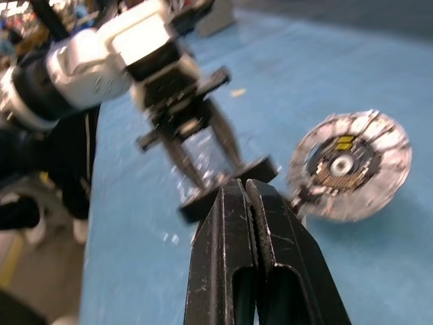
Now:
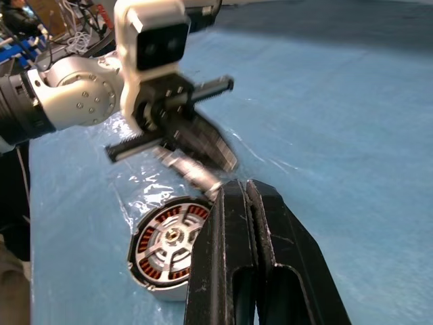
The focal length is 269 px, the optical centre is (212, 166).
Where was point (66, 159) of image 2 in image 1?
[132, 133]
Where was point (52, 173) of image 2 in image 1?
[117, 145]
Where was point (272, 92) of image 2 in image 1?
[373, 95]
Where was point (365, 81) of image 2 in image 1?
out of view
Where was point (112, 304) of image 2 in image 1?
[165, 304]
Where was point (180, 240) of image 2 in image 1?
hidden
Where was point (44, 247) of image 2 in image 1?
[101, 220]
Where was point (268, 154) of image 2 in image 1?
hidden
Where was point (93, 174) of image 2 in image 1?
[157, 154]
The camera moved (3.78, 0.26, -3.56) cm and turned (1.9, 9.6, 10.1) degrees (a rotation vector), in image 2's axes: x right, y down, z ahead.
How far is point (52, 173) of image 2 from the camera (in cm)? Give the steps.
Same point in image 1: (117, 145)
Lens distortion: small
Without the rotation = (117, 145) rotated by (-1.9, -9.6, -10.1) degrees = (61, 175)
Disparity in x = 61 − 52 = 9 px, too small to triangulate
Estimated depth ≈ 47.1 cm
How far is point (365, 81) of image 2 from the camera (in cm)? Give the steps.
Same point in image 1: out of view, so can't triangulate
Estimated depth ≈ 35.3 cm
